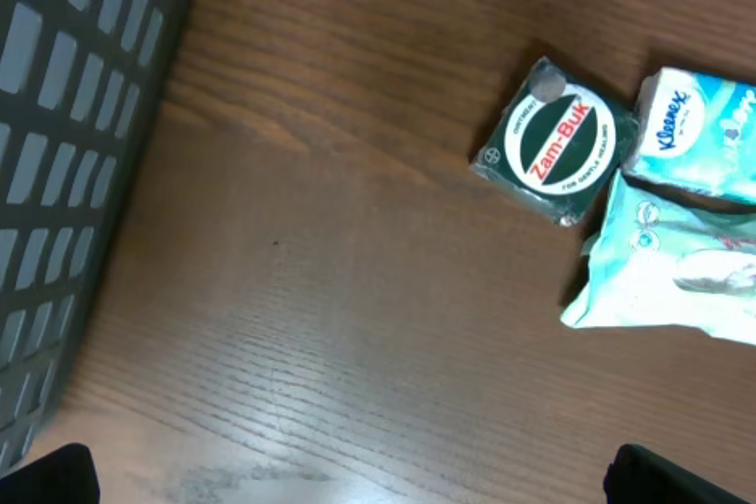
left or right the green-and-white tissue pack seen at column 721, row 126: right
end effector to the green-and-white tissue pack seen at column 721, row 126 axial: 0.20 m
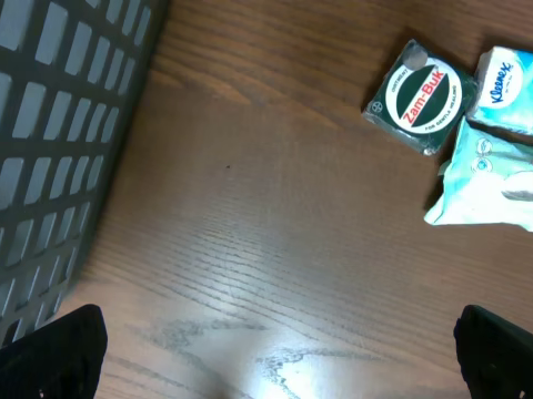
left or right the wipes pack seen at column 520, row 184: right
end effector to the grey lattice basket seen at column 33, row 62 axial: 0.09 m
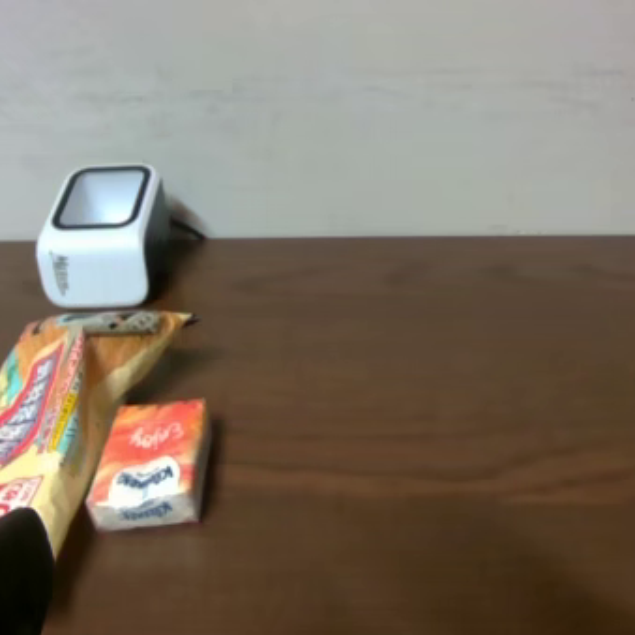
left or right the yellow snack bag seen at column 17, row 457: left
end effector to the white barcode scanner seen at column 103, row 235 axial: 0.40 m
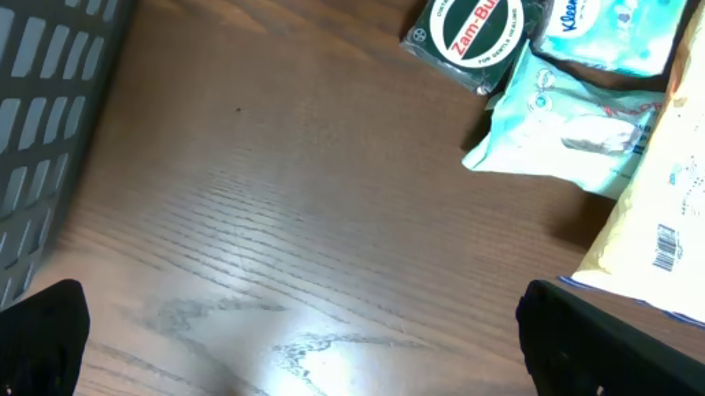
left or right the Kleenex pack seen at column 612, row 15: right
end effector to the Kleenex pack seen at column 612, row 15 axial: 0.20 m
